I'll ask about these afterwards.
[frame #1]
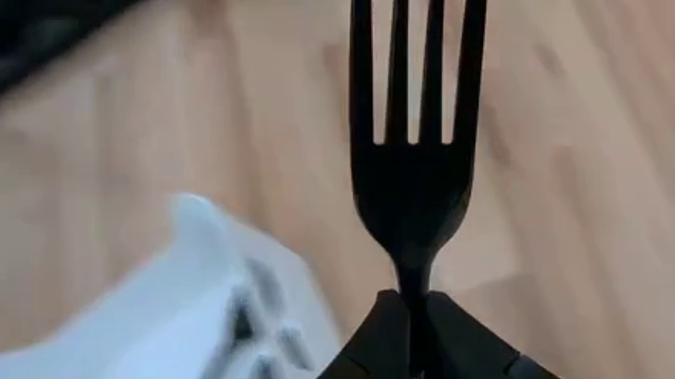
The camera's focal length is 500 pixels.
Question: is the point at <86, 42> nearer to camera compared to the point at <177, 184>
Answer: no

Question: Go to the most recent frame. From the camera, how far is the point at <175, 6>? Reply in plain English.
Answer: 16 inches, roughly.

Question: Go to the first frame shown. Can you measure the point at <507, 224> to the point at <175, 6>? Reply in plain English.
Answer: About 13 inches, straight-line.

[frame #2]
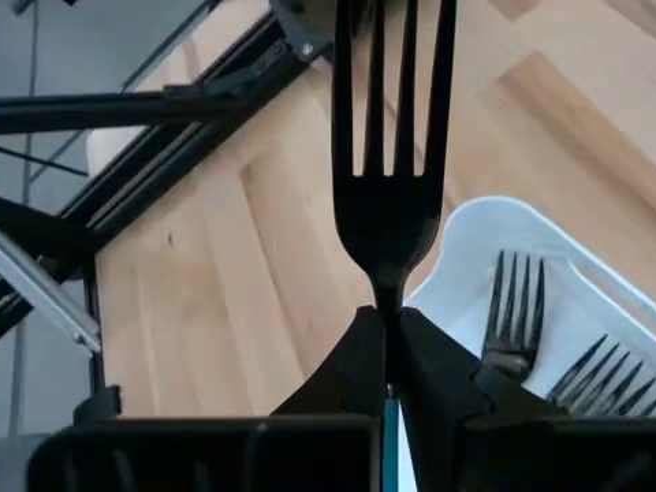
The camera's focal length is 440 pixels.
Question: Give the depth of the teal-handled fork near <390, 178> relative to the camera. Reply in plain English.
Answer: I'd estimate 4 inches.

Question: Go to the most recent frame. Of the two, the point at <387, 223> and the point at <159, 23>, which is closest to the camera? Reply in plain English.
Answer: the point at <387, 223>

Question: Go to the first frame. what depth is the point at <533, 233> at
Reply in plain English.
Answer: The depth is 9 inches.

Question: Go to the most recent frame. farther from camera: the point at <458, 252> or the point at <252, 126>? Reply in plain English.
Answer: The point at <252, 126> lies farther out.

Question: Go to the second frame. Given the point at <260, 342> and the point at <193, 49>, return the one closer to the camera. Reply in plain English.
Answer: Pretty sure it's the point at <260, 342>.

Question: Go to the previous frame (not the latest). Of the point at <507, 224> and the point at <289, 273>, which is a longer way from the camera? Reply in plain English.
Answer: The point at <289, 273> is further away.

